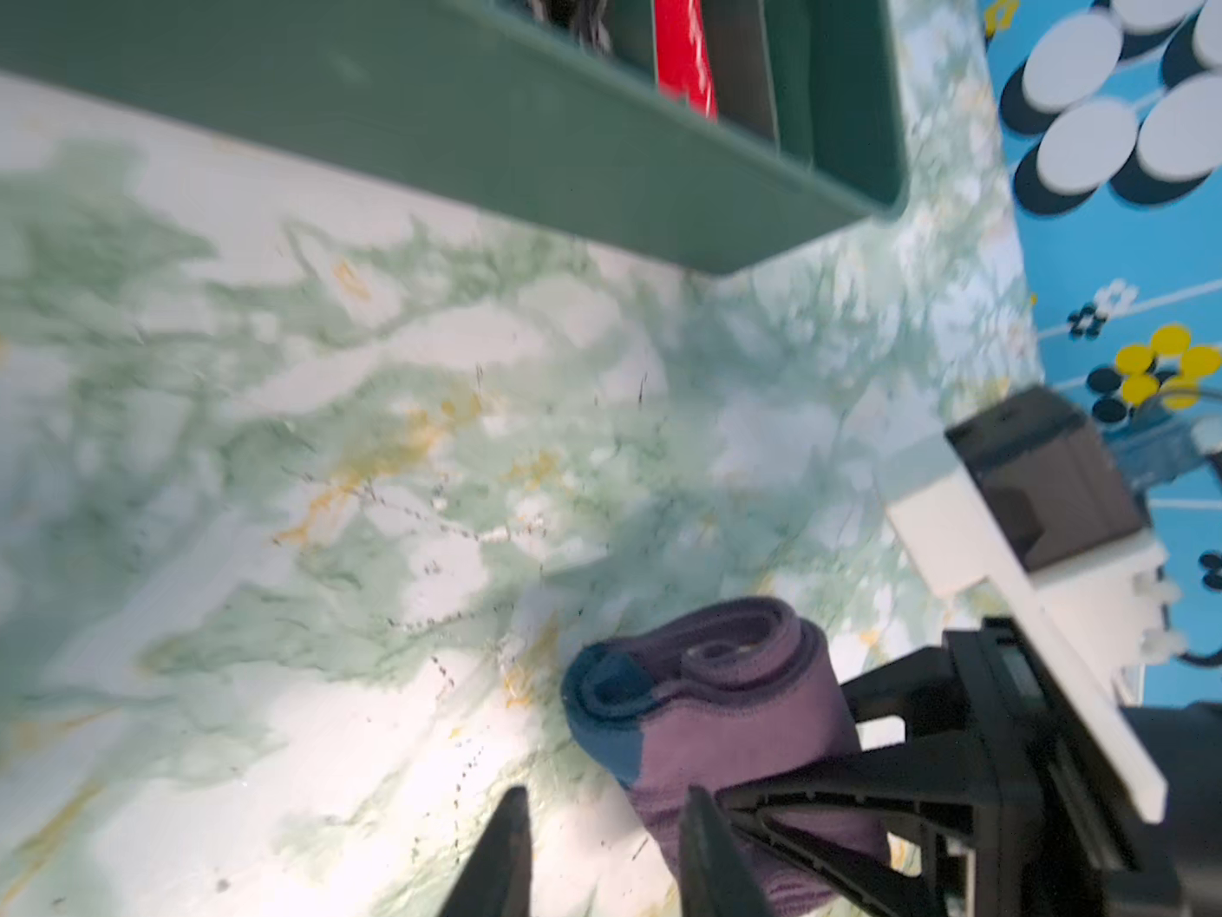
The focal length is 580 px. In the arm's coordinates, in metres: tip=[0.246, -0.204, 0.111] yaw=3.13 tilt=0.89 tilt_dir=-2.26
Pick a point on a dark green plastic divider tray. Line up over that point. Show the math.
Dark green plastic divider tray: at (441, 95)
Where the gripper would land: (388, 721)
Offset right in the picture ~ -0.015 m (as if seen from straight overhead; perspective puts the point's pixel right of the landing spot)
Offset up in the picture ~ 0.147 m
Picture right, in the arm's axes = (cos(yaw), sin(yaw)) = (cos(3.13), sin(3.13)) = (-1.000, 0.012)
Picture up, in the arm's axes = (-sin(yaw), cos(yaw)) = (-0.012, -1.000)
Move = offset right * picture right + offset up * picture up = -0.015 * (-1.000, 0.012) + 0.147 * (-0.012, -1.000) = (0.013, -0.147) m
New position = tip + move = (0.246, -0.204) + (0.013, -0.147) = (0.259, -0.351) m
Length of the move = sqrt(0.013**2 + (-0.147)**2) = 0.148 m
Already lined up (within 0.02 m)? 0.148 >= 0.02, so no
